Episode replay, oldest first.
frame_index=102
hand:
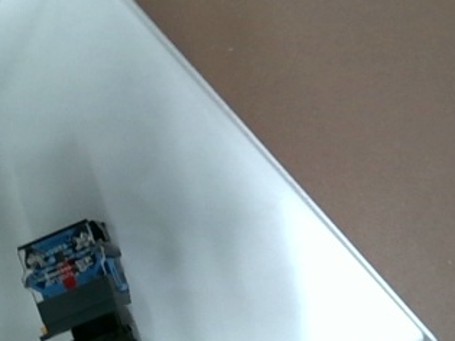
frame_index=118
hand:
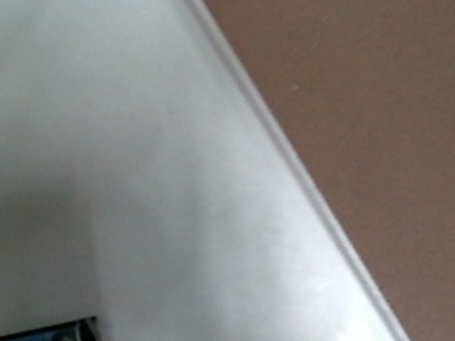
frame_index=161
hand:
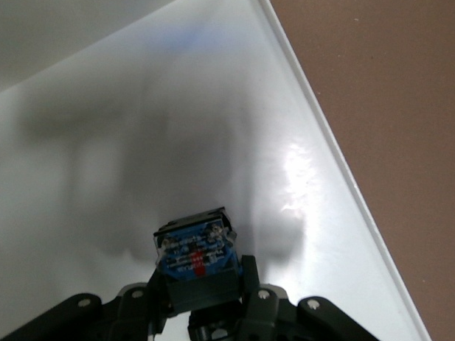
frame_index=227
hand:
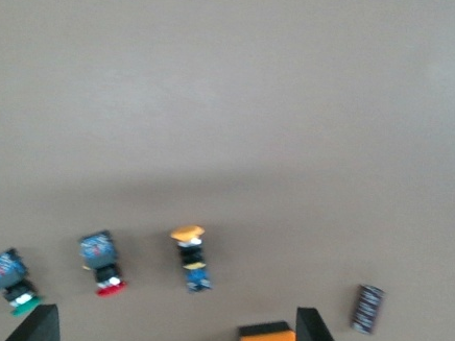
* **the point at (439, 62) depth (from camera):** 22 inches.
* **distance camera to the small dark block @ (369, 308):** 22 inches.
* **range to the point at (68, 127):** 20 inches.
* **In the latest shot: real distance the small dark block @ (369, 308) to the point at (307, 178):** 8 inches.
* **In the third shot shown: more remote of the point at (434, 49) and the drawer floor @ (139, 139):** The point at (434, 49).
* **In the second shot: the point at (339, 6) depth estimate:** 11 inches.
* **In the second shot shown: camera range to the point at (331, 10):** 11 inches.
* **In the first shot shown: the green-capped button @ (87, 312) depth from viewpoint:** 9 inches.
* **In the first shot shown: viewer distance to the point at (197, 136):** 10 inches.
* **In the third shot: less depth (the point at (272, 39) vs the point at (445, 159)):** The point at (272, 39).
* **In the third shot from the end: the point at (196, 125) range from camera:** 8 inches.
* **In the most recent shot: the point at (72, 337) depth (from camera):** 21 inches.
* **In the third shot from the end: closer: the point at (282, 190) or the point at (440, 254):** The point at (282, 190).
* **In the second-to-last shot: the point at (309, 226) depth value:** 7 inches.
